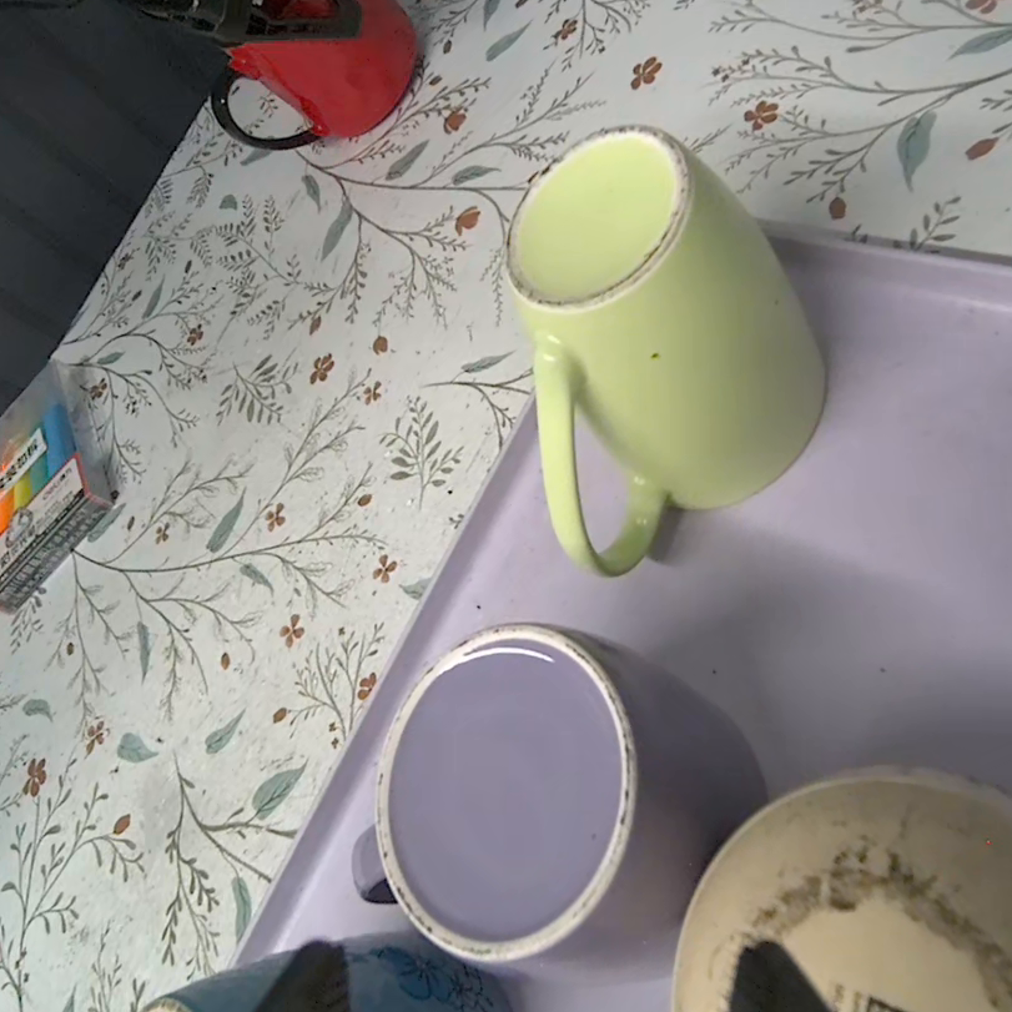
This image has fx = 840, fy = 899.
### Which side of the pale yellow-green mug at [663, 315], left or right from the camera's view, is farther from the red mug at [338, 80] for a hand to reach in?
Right

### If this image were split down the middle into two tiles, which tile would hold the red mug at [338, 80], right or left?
Left

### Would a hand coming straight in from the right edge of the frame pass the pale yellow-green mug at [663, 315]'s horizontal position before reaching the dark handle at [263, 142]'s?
Yes

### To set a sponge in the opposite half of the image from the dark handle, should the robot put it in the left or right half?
Right

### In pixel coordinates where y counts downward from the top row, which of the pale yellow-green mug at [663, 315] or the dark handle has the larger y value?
The pale yellow-green mug

